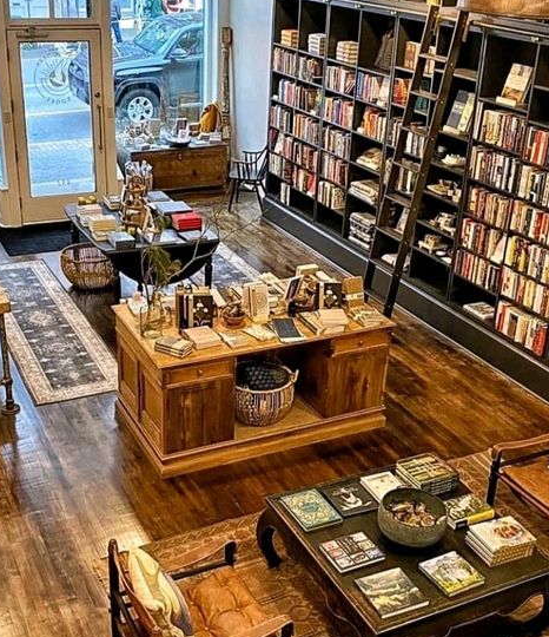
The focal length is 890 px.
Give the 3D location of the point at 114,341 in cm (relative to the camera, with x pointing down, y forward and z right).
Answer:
(18, 678, -121)

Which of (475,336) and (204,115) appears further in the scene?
(204,115)

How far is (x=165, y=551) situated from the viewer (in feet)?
14.8

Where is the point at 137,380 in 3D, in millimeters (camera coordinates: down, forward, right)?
(378, 5422, -837)

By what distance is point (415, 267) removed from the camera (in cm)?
752

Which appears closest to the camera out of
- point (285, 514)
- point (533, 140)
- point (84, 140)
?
point (285, 514)

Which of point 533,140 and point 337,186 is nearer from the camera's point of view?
point 533,140

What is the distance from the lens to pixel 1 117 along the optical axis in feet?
28.2

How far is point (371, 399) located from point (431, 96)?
2.37 meters

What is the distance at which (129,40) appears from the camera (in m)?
10.0

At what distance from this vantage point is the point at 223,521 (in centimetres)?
480

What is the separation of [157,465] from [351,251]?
11.7 ft

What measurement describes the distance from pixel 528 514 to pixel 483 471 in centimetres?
45

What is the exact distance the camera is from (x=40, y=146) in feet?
29.4

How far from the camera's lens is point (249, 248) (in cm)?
872

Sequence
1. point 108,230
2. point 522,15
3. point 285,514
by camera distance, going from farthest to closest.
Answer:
point 108,230
point 285,514
point 522,15

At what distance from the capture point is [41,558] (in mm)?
4449

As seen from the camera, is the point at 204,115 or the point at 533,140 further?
the point at 204,115

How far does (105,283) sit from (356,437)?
2880 millimetres

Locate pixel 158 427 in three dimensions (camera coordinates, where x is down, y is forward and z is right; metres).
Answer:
(0.64, 5.21, -0.68)

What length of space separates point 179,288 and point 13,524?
1.66 metres

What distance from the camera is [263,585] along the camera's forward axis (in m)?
4.30

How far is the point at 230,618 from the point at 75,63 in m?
6.63
